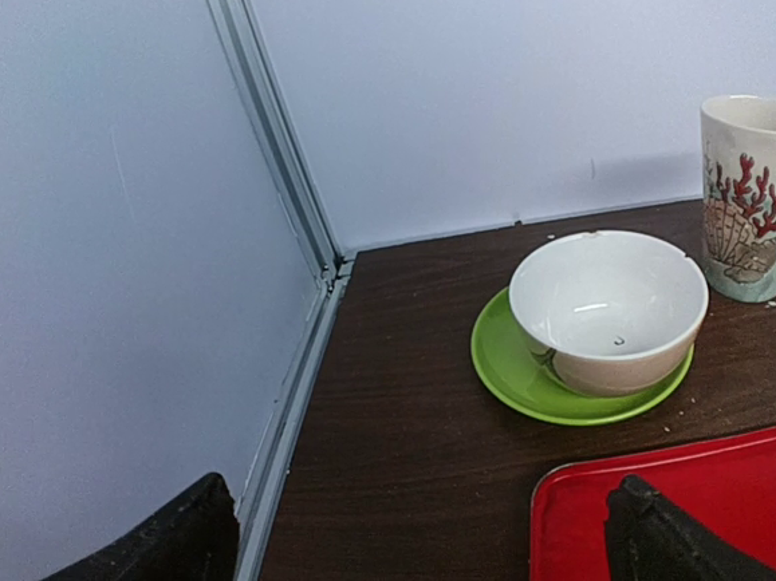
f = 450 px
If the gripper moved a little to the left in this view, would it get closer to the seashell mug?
No.

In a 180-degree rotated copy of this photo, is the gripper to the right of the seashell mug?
Yes.

